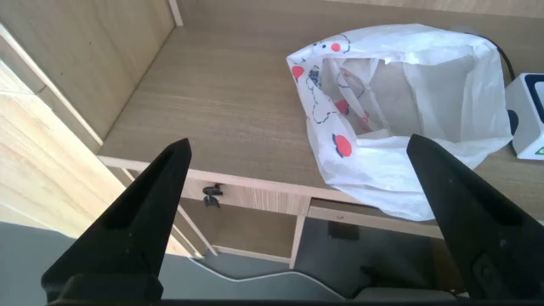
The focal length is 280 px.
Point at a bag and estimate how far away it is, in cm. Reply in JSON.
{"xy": [399, 110], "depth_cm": 45.0}
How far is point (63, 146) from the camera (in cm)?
41.6
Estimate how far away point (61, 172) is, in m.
0.50
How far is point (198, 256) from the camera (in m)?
0.97
